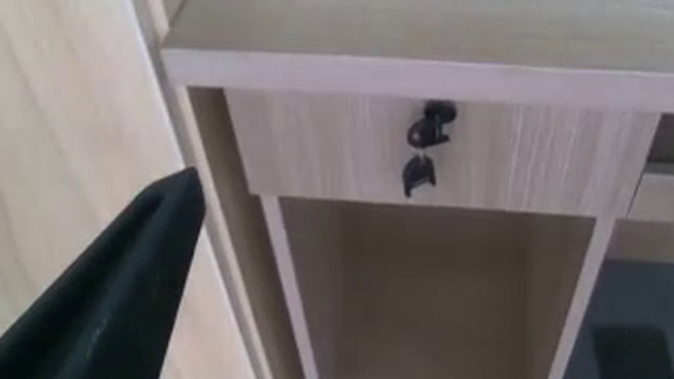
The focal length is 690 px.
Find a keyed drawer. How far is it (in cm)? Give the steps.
Position in the image: (523, 158)
Opposite edges: (238, 140), (641, 165)
Apparent span = √((641 − 238)² + (165 − 140)²) = 404 px
Actual span ≈ 26.8 cm
Distance from the camera = focal length × actual span / apparent span = 690 × 26.8 / 404 = 45.8 cm
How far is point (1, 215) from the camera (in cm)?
51.4
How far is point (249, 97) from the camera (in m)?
0.428
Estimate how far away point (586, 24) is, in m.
0.415
